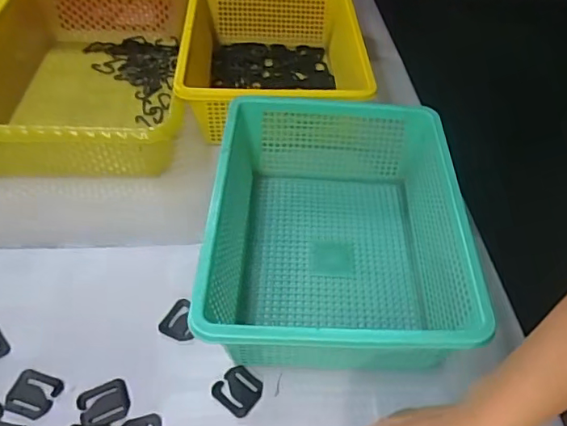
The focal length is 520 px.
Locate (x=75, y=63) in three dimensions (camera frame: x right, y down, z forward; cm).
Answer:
(-30.0, -21.9, 78.4)

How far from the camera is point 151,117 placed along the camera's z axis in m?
0.712

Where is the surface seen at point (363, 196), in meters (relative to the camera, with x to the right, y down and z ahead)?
(0.099, -0.020, 0.634)

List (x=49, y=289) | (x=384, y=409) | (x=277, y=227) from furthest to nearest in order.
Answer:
(x=277, y=227)
(x=49, y=289)
(x=384, y=409)

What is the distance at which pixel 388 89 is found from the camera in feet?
2.803

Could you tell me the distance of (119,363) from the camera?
1.599 ft

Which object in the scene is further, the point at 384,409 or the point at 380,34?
the point at 380,34

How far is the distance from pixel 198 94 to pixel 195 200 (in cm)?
12.5

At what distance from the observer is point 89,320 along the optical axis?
51.6 cm

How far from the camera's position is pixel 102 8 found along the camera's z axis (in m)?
0.796

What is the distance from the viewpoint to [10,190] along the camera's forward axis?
622mm

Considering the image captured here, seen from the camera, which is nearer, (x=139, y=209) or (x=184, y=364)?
(x=184, y=364)

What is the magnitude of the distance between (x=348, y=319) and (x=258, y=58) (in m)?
0.462

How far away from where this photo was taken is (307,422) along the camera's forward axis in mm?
459

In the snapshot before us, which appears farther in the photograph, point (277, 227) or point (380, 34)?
point (380, 34)

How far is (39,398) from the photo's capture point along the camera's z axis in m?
0.467

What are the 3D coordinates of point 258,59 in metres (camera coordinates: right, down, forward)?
(-0.039, -0.240, 0.813)

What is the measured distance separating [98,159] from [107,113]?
0.498 ft

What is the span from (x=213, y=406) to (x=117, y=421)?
0.252ft

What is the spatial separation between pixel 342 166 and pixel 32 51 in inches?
20.95

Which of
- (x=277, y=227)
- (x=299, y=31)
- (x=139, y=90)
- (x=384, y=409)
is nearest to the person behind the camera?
(x=384, y=409)

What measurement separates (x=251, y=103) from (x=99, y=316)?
10.54 inches

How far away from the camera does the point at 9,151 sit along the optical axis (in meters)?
0.584
